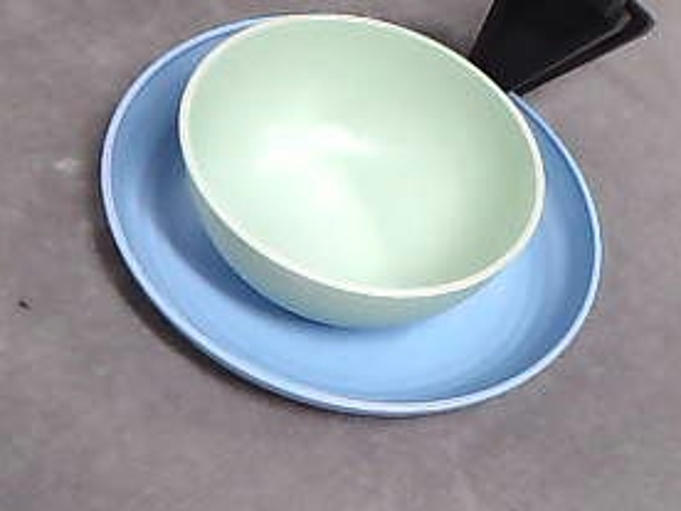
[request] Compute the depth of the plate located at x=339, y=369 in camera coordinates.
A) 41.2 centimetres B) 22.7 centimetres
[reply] A)
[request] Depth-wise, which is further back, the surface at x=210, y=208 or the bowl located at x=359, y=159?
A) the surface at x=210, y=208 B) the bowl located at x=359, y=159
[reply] B)
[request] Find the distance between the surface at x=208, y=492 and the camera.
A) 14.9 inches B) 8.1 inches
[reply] A)
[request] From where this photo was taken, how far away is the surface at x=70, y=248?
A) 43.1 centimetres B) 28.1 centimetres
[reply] A)
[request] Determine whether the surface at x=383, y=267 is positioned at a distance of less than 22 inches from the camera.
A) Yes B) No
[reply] A)
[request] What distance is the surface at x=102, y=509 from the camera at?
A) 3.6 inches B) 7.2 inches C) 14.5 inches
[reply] C)
